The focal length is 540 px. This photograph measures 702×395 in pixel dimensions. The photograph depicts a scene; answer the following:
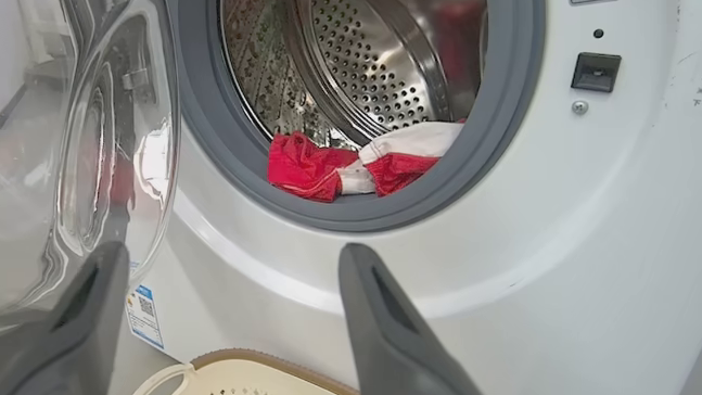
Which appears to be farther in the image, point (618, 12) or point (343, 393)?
point (343, 393)

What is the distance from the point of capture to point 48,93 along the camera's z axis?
26.0 cm

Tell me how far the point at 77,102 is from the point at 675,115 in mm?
328

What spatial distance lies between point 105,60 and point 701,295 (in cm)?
37.9

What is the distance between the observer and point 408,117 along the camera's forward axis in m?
0.767

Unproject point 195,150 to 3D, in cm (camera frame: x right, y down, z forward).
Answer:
(-16.0, -4.9, 53.8)

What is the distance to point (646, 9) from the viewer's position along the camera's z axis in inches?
12.73

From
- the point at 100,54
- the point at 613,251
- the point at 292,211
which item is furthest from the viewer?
the point at 292,211

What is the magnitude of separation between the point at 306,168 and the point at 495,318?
20.4 centimetres

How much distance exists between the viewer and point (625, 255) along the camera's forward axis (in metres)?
0.373

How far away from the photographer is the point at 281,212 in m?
0.522

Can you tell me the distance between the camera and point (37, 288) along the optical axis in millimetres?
277

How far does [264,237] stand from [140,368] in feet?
1.068

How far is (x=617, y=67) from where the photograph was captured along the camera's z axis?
0.343 meters

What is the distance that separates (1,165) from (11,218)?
3.0cm

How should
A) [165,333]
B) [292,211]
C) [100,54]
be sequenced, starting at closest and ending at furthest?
[100,54]
[292,211]
[165,333]

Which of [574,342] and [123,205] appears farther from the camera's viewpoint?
[574,342]

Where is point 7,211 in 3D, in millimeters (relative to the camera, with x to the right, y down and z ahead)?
(-176, 8, 245)

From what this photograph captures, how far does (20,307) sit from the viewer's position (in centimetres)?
27.2

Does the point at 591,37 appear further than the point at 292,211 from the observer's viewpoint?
No

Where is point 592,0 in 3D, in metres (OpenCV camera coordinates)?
(0.134, -0.112, 0.334)

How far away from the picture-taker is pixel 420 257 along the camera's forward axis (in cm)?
46.8

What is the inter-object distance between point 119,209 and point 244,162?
0.204m
